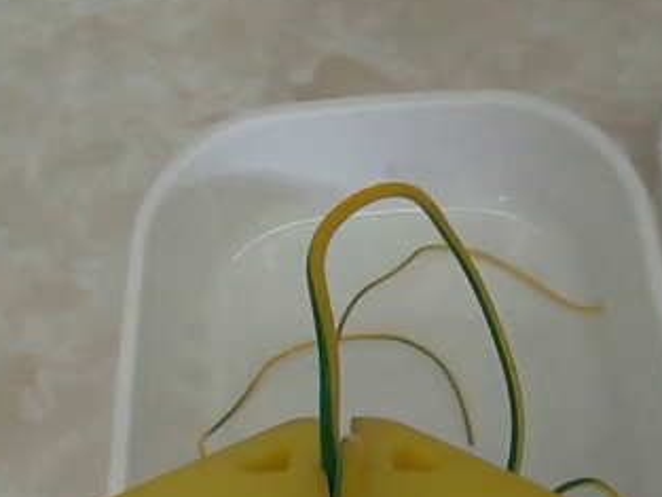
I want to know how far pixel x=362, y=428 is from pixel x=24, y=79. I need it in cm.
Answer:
About 33.3 cm, straight-line.
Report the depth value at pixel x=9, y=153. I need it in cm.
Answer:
Looks like 36.2 cm.
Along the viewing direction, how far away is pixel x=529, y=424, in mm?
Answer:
Estimated at 296 mm.
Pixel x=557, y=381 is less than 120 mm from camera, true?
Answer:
No
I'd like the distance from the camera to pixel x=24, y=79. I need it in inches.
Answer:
The camera is 14.7 in from pixel x=24, y=79.
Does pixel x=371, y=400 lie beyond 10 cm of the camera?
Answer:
Yes
